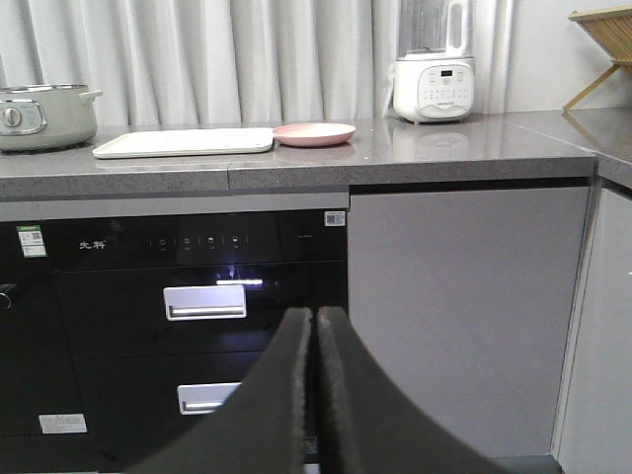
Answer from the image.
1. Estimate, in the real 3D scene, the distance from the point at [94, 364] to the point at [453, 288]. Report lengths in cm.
78.2 centimetres
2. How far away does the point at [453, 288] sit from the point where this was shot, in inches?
39.8 inches
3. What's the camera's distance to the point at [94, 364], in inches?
42.1 inches
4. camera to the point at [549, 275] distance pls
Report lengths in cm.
100.0 centimetres
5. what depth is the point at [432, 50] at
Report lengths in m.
1.362 metres
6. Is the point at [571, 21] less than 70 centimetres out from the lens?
no
